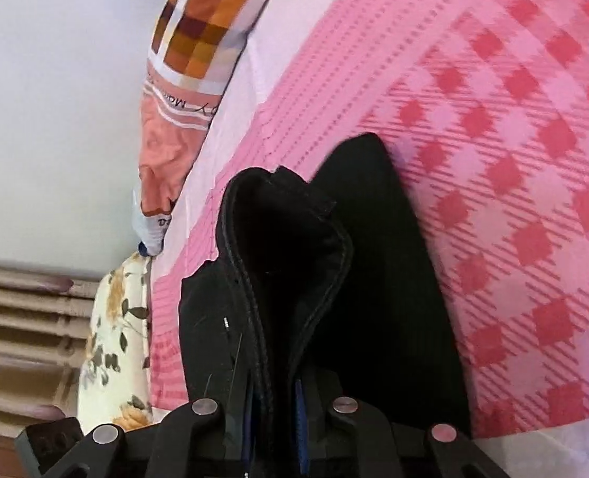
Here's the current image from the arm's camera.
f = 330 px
(1) Using depth, how far is the floral pillow at [115, 338] from the pants at [283, 270], in centimeters?
Solution: It comes to 85.3 cm.
(2) Camera-to-pants at [283, 270] range, in centimeters?
Solution: Roughly 12.7 cm.
(3) Depth reading at point [347, 207], in centimeters?
Solution: Somewhere near 18.0 cm.
(4) Taking point [406, 173] as the closer one, how much farther is the floral pillow at [115, 338], in centimeters?
Solution: Around 61.8 cm, I think.
(5) I'm checking: point [407, 203] further than 30 cm from the camera? Reply YES or NO.
Solution: NO
(6) How far is point [407, 203] to point [406, 173], in centimeters?
Solution: I get 2.0 cm.
(7) What is the distance between point [347, 207] and point [309, 289], measured point to point, in centimeters?
Solution: It's about 7.6 cm.
